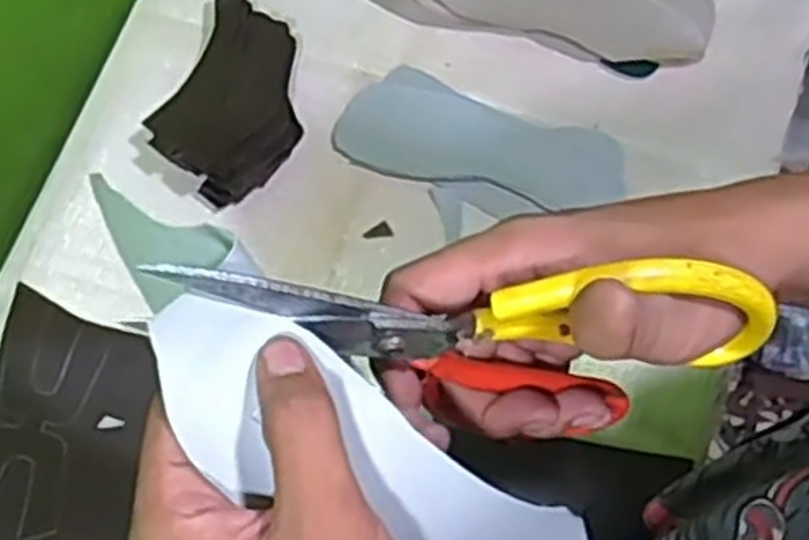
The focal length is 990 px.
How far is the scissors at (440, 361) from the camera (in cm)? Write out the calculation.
Opposite edges: (146, 274), (729, 267)
True span across the line of sight ≈ 19.5 cm
Span in pixels = sqrt((729 - 146)^2 + (274 - 267)^2) = 583 px
Depth = focal length * true span / span in pixels = 990 * 19.5 / 583 = 33.1 cm
